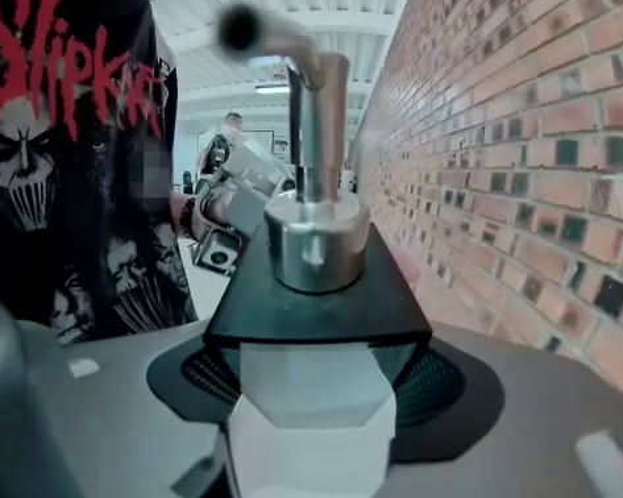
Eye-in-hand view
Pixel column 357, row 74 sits 2521 millimeters from the camera.
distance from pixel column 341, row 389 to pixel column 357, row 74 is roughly 3932 millimeters
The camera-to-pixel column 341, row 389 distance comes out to 86 millimeters.
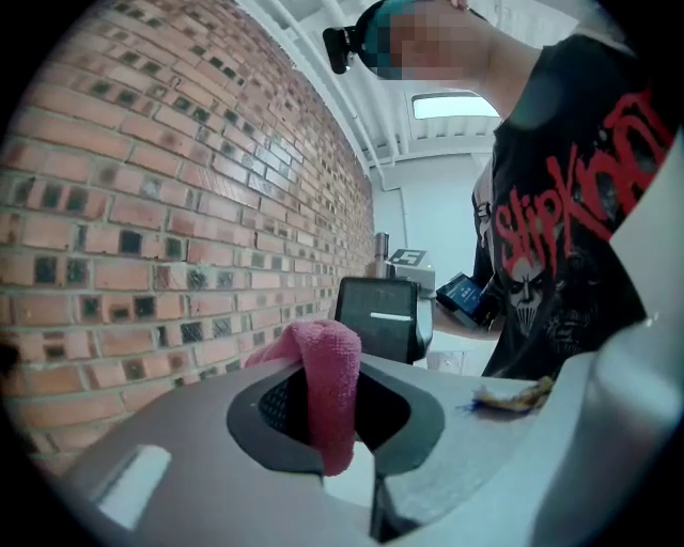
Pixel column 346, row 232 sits 1107 millimeters from the camera.
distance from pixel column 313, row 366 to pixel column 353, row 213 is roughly 1273 millimeters
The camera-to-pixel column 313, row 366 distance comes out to 79 millimeters.
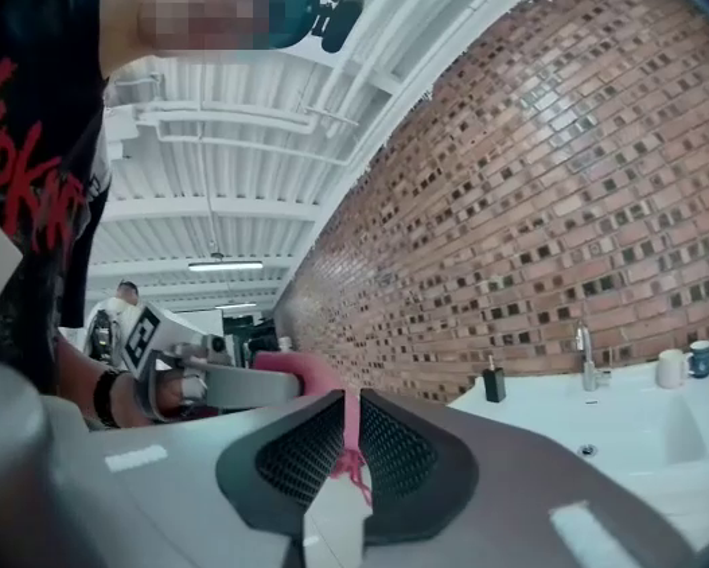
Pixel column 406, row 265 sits 1300 millimeters from the camera.
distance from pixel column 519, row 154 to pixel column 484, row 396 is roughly 1037 millimeters
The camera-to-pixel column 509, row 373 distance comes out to 733 millimeters.
